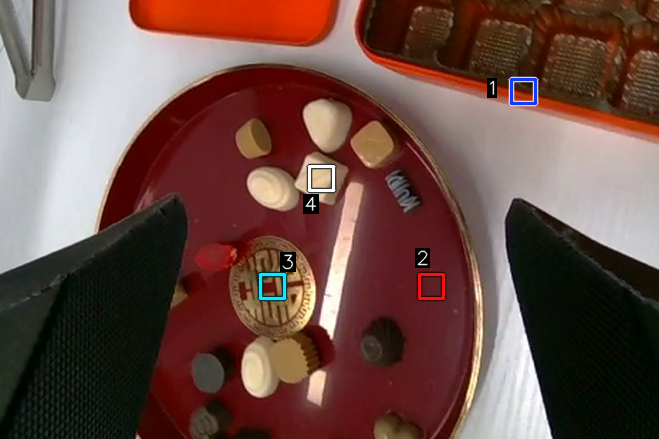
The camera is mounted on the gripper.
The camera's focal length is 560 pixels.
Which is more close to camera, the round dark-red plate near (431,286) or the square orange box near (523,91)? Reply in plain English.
Looks like the square orange box.
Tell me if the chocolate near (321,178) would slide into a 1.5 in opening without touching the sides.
yes
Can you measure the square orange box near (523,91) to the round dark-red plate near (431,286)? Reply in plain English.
Approximately 5.3 in.
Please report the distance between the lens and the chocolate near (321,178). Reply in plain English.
I'd say 13.8 in.
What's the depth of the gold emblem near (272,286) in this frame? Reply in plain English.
That's 15.0 in.
